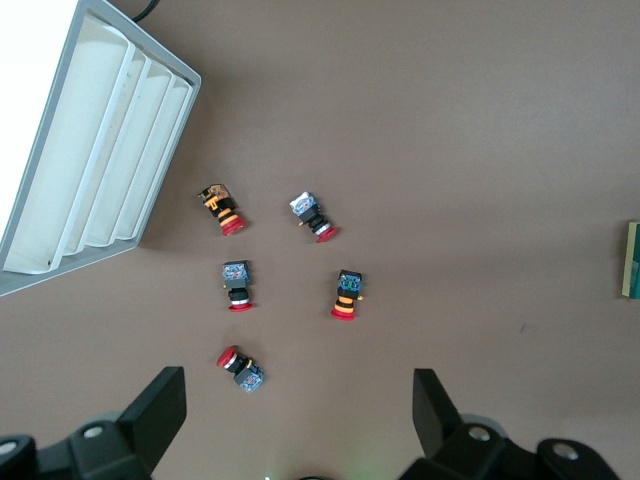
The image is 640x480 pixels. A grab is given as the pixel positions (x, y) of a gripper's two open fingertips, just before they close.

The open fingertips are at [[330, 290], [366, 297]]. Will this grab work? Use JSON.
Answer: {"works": true}

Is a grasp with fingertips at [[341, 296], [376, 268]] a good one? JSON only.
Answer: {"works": false, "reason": "finger_hits_object"}

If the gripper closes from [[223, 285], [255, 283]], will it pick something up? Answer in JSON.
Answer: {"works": true}

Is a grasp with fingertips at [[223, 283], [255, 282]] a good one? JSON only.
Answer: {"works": true}

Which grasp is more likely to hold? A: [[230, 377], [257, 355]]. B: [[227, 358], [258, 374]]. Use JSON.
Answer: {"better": "A", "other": "too_narrow"}

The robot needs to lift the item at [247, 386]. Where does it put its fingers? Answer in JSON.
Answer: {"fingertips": [[231, 377], [254, 354]]}

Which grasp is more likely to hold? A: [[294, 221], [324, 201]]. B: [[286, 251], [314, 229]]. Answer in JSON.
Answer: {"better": "A", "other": "finger_hits_object"}

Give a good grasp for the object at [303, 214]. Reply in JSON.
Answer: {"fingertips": [[300, 227], [326, 205]]}

